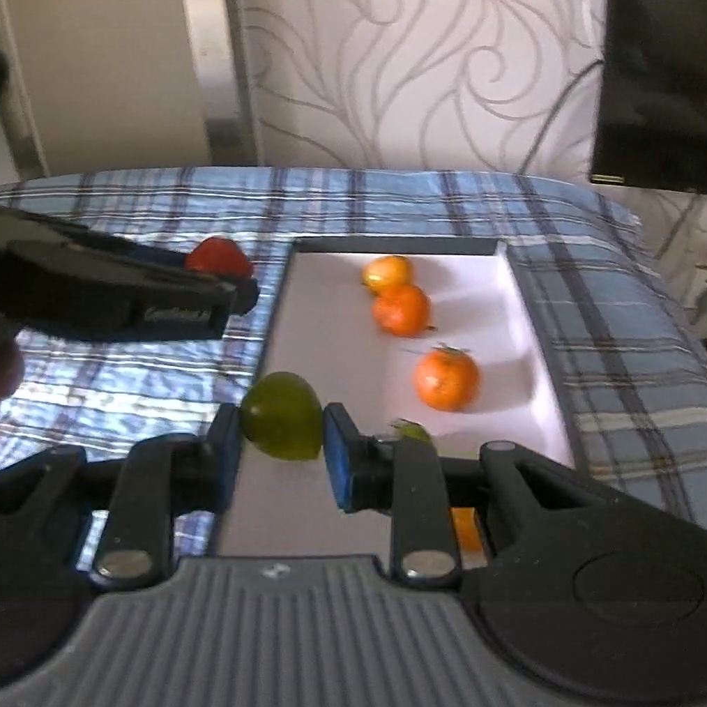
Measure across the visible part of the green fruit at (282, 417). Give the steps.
Physical span: about 2.3 cm
Edge pixels: (282, 372), (282, 460)
Span in the image = 460 - 372 = 88 px
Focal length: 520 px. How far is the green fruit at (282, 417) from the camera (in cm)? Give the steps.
Depth = focal length * physical span / span in the image = 520 * 2.3 / 88 = 13.6 cm
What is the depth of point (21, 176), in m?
0.742
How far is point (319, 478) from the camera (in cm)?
26.4
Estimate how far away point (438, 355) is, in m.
0.287
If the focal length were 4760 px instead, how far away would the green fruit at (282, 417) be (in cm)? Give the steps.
Depth = focal length * physical span / span in the image = 4760 * 2.3 / 88 = 124.4 cm
